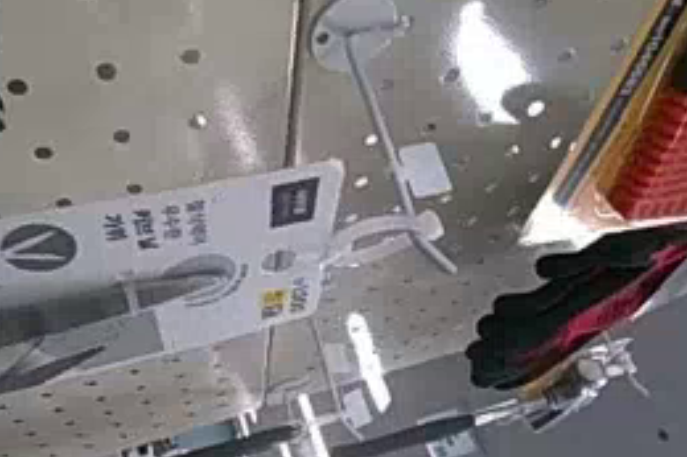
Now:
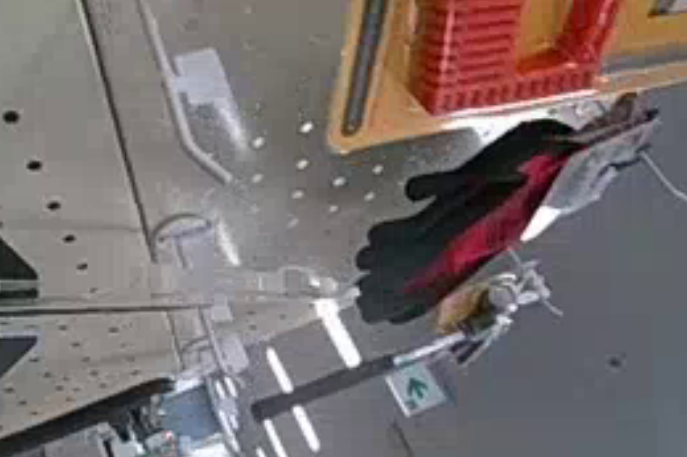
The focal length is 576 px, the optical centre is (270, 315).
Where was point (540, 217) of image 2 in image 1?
[654, 300]
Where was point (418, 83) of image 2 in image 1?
[619, 191]
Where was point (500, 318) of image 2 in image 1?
[585, 390]
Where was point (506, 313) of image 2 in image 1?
[593, 386]
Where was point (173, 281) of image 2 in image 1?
[283, 325]
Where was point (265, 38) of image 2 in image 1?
[438, 119]
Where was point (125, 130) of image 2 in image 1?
hidden
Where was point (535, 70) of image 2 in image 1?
out of view
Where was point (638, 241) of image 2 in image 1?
out of view
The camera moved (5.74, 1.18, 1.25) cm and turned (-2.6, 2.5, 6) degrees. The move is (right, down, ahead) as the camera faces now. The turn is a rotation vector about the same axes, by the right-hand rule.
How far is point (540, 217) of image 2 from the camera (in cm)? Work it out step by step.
Match in image 1: (654, 300)
Lens distortion: small
Without the rotation = (654, 300) rotated by (2.6, -2.5, -6) degrees = (615, 237)
Shift in x = 615 − 540 = 75 px
Pixels from centre = 615 − 270 = 345 px
Depth = (focal length × move right − pixels from centre × move ahead) / shift = (576 × 5.74 − 345 × 1.25) / 75 = (3306.24 − 431.25) / 75 = 2874.99 / 75 = 38.3 cm
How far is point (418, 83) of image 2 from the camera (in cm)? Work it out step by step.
Match in image 1: (619, 191)
Lens distortion: small
Without the rotation = (619, 191) rotated by (2.6, -2.5, -6) degrees = (574, 133)
Shift in x = 574 − 418 = 156 px
Pixels from centre = 574 − 270 = 304 px
Depth = (focal length × move right − pixels from centre × move ahead) / shift = (576 × 5.74 − 304 × 1.25) / 156 = (3306.24 − 380) / 156 = 2926.24 / 156 = 18.8 cm
